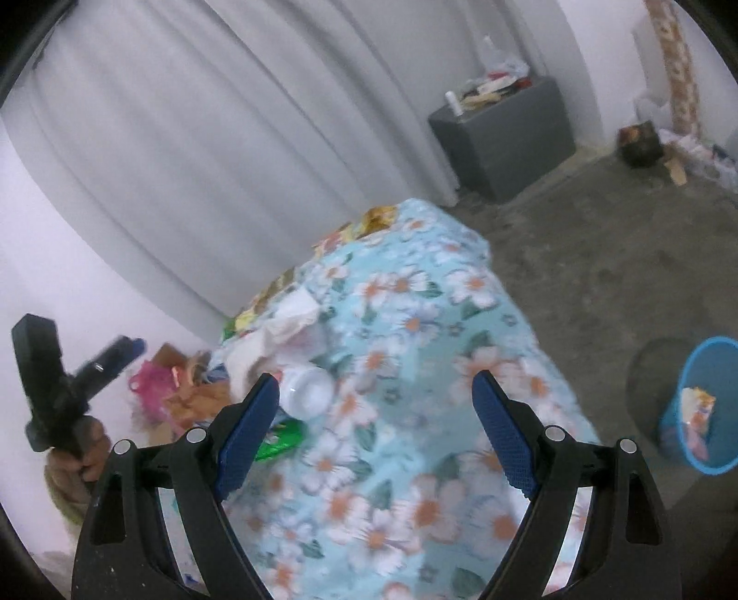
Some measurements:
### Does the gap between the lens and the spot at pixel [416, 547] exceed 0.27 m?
Nope.

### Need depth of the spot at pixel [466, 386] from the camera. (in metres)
0.225 m.

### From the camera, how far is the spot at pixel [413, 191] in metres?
1.115 m.

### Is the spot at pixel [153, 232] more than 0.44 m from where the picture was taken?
Yep.

